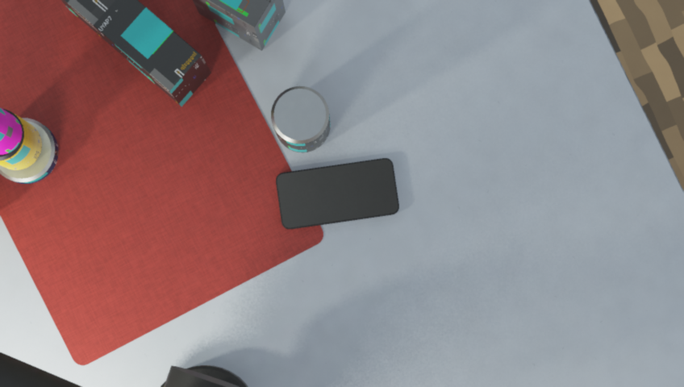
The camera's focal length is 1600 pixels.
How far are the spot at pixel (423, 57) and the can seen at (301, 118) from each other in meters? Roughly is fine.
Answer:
0.2
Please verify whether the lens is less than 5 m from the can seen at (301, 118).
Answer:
Yes
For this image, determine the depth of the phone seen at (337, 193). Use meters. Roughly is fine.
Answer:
2.1
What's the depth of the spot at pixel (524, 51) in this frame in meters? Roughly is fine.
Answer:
2.1
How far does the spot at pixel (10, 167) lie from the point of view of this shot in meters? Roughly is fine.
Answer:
2.1
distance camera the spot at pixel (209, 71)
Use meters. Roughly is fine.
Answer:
2.1
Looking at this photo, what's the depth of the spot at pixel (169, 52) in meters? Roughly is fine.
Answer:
2.0
